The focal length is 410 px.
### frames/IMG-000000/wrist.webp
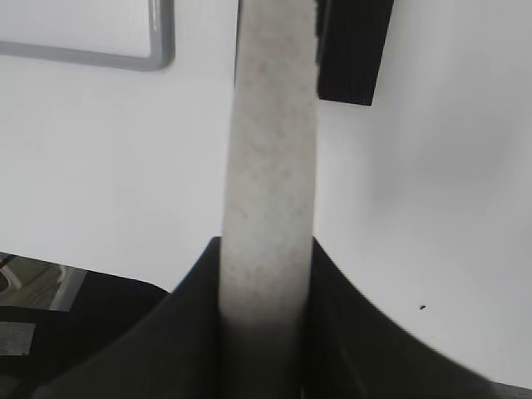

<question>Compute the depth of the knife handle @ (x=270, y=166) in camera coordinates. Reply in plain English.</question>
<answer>The image puts the knife handle @ (x=270, y=166) at a depth of 88 mm.</answer>
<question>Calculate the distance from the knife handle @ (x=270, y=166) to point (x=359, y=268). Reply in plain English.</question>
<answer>The knife handle @ (x=270, y=166) and point (x=359, y=268) are 204 mm apart.</answer>
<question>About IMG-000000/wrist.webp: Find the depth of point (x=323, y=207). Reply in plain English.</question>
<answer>From the lens, point (x=323, y=207) is about 258 mm away.</answer>
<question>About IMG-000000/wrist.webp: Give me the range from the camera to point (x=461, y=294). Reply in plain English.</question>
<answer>Relative to the camera, point (x=461, y=294) sits at a depth of 269 mm.</answer>
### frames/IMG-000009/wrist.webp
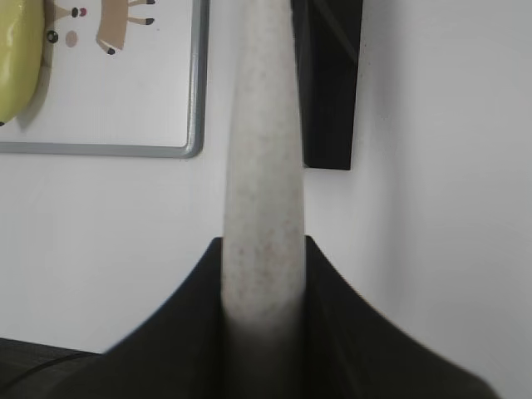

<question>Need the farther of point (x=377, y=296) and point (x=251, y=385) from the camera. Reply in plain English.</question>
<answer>Comparing how far point (x=377, y=296) and point (x=251, y=385) are from the camera, the farther is point (x=377, y=296).</answer>
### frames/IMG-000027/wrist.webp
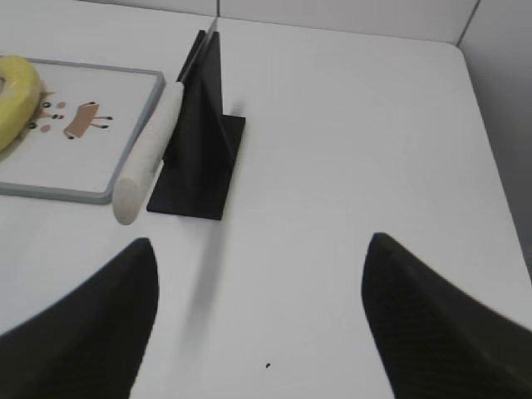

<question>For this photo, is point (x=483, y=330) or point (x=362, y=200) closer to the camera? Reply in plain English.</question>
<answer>Of point (x=483, y=330) and point (x=362, y=200), the one in front from the camera's view is point (x=483, y=330).</answer>
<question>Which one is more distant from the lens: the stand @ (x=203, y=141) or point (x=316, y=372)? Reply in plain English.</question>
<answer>Of the stand @ (x=203, y=141) and point (x=316, y=372), the more distant from the viewpoint is the stand @ (x=203, y=141).</answer>
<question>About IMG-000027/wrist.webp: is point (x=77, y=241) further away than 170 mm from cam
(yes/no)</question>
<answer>Yes</answer>
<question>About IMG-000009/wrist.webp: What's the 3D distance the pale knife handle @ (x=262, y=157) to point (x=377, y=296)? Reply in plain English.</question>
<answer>The direct distance between the pale knife handle @ (x=262, y=157) and point (x=377, y=296) works out to 238 mm.</answer>
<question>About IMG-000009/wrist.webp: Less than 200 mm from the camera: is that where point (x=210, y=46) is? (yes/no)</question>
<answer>No</answer>
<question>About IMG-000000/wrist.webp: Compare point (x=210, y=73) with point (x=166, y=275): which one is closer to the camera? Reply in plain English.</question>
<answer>Comparing point (x=210, y=73) with point (x=166, y=275), the nearer to the camera is point (x=210, y=73).</answer>
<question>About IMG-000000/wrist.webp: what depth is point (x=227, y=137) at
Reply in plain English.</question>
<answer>Point (x=227, y=137) lies at roughly 249 mm from the camera.</answer>
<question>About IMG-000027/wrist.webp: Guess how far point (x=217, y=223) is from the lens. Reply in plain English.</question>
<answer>The camera sees point (x=217, y=223) at a depth of 414 mm.</answer>
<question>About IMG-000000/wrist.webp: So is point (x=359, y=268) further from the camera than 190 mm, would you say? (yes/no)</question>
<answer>Yes</answer>
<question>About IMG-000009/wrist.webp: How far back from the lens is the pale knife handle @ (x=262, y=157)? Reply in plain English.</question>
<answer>The range from the camera to the pale knife handle @ (x=262, y=157) is 90 mm.</answer>
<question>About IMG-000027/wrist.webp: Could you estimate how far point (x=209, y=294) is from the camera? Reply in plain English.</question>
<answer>Point (x=209, y=294) appears at a camera distance of 366 mm.</answer>
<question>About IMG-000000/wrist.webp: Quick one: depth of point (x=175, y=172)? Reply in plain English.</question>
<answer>Along the camera's viewing axis, point (x=175, y=172) is 265 mm out.</answer>
